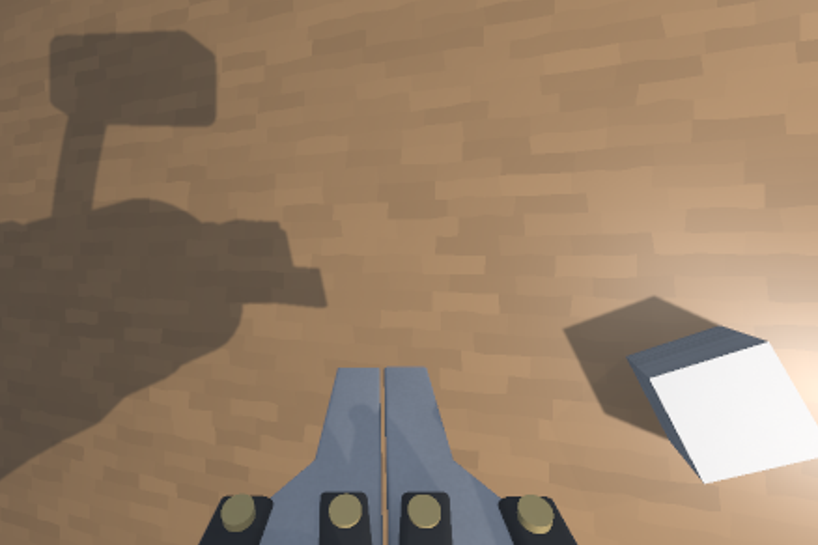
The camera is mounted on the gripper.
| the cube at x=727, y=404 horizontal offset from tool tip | Right: 11.2 cm |
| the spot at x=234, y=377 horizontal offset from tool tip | Left: 8.1 cm |
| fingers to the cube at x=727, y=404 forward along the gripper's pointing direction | 3.6 cm |
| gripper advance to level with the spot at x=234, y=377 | 11.9 cm |
